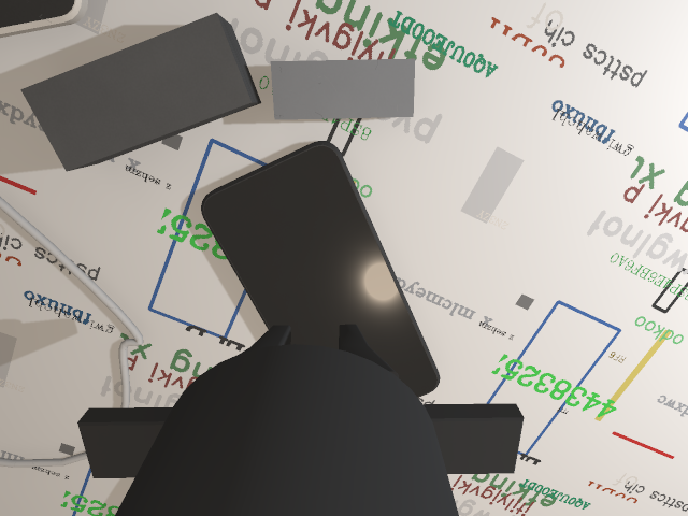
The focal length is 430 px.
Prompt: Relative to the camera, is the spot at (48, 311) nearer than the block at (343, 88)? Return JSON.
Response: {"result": false}

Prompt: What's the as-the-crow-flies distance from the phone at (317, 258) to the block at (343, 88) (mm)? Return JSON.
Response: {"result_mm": 82}

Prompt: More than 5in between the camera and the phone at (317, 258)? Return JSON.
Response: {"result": true}

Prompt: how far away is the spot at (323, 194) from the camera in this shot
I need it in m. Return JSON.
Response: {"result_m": 0.209}

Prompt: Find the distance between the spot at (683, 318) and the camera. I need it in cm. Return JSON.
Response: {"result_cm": 24.6}

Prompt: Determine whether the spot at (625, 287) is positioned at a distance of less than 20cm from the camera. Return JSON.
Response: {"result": false}

